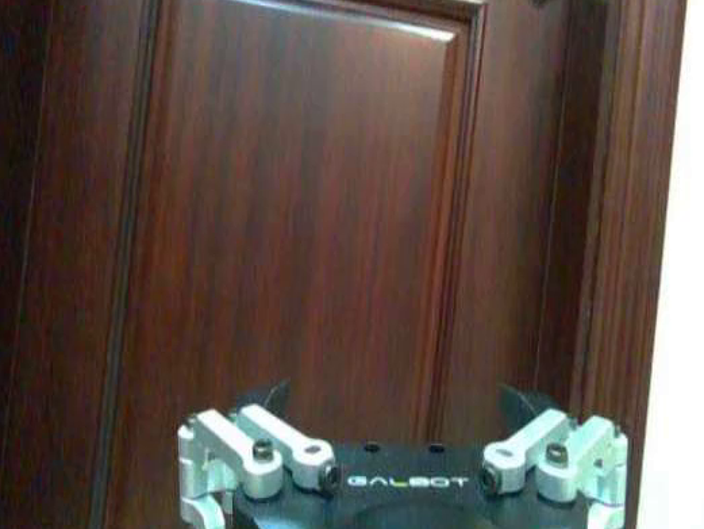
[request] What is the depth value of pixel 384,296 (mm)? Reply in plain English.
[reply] In camera coordinates, pixel 384,296 has a depth of 574 mm.
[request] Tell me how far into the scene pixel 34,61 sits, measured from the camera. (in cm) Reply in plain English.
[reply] From where the picture was taken, pixel 34,61 is about 54.9 cm away.
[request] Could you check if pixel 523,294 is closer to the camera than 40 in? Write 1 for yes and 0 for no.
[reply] 1
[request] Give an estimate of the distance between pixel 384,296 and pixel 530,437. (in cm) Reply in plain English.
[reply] Measured point to point, pixel 384,296 and pixel 530,437 are 43.2 cm apart.
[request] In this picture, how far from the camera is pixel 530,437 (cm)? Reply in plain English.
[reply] From where the picture was taken, pixel 530,437 is about 14.3 cm away.
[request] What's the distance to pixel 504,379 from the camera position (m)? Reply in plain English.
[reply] Looking through the camera, pixel 504,379 is about 0.567 m away.
